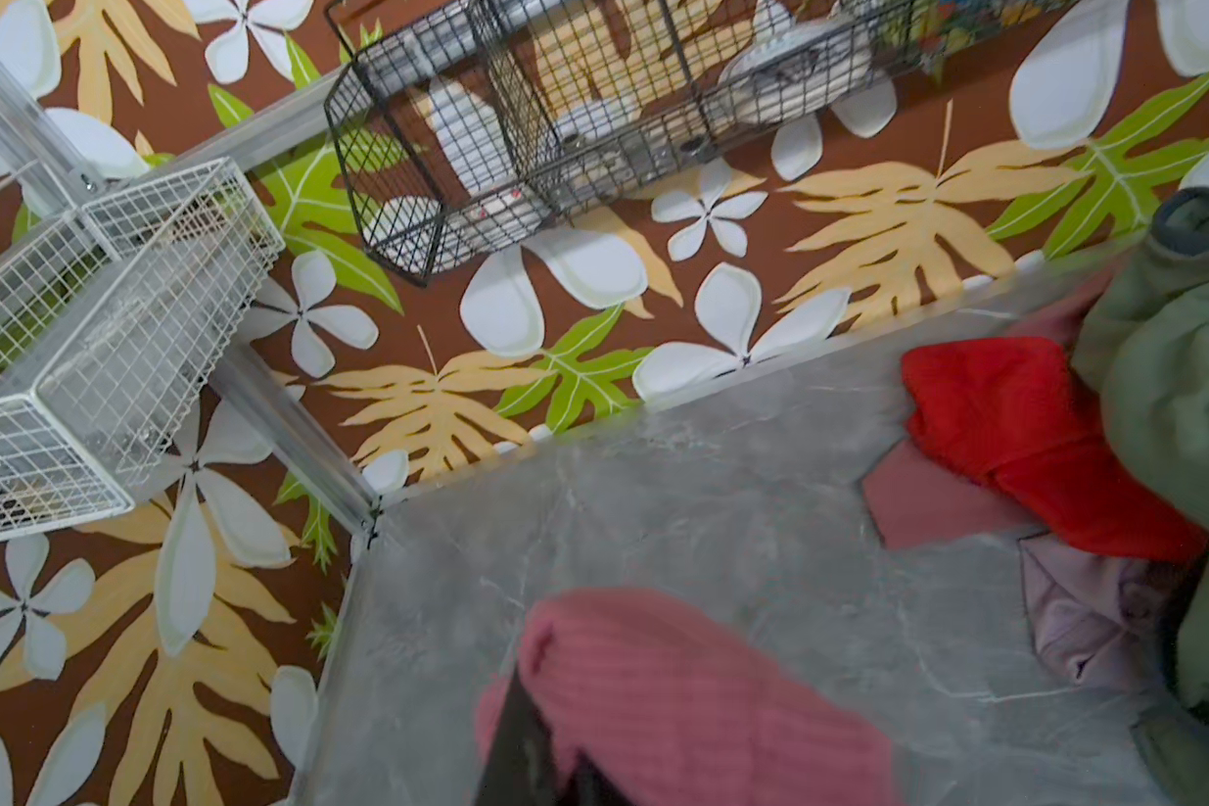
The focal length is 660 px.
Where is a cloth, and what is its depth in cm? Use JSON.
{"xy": [1092, 597], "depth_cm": 38.1}
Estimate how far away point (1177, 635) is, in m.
0.315
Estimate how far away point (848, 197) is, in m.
0.580
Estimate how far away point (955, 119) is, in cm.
54.1
